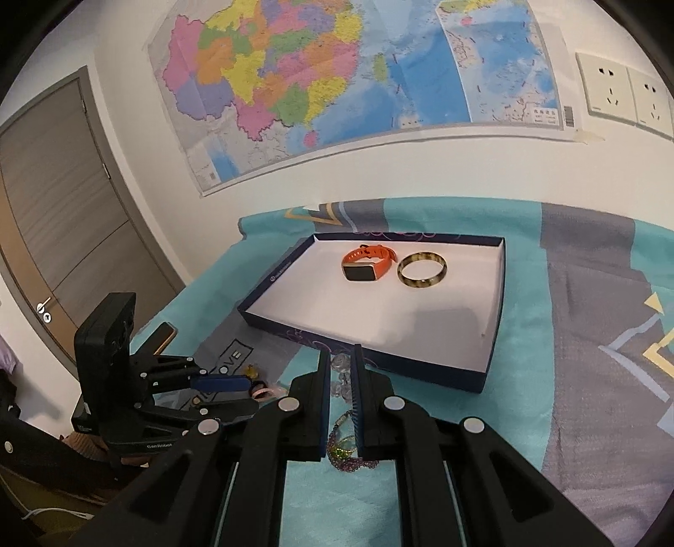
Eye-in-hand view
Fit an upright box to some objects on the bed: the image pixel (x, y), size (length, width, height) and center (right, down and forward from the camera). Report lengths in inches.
- shallow white box: [444, 333], [12.0, 8.0, 1.2], [1.4, 0.4, 11.8] in

